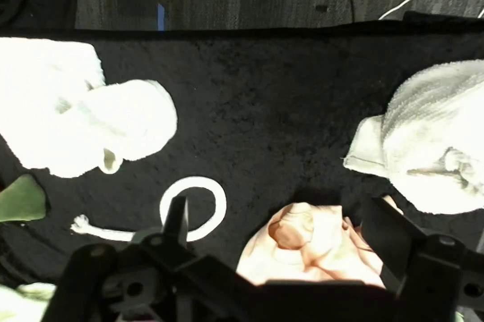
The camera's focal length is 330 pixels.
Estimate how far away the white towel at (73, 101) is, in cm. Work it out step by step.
True size ≈ 17.7 cm
Edge pixels: (70, 178), (77, 42)
Apparent size = √((77 - 70)² + (178 - 42)²) = 136 px
Distance = focal length · true size / apparent size = 330 · 17.7 / 136 = 42.9 cm
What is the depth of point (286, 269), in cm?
38.8
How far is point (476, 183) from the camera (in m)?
0.330
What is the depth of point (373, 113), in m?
0.389
